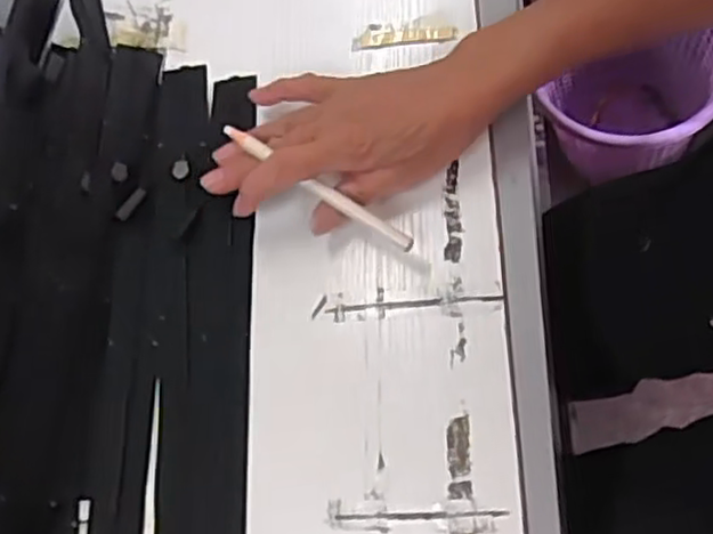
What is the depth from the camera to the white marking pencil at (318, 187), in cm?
46.8
